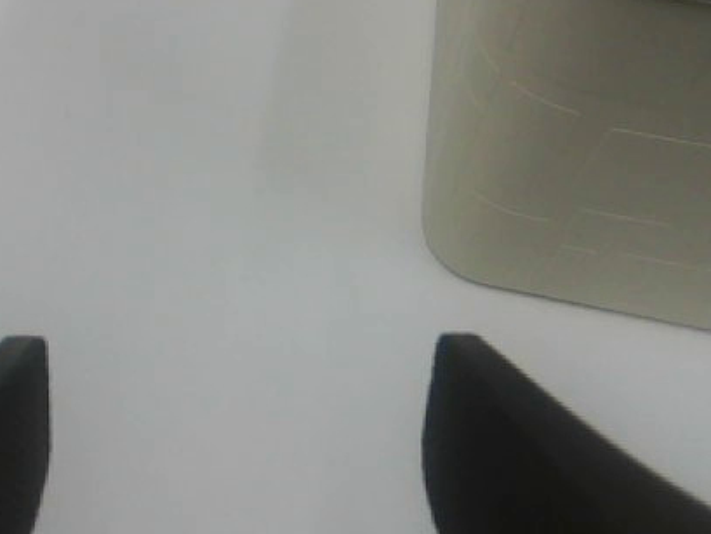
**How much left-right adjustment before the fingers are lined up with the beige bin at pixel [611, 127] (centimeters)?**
right 13.2

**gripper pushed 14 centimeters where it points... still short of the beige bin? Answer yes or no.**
yes

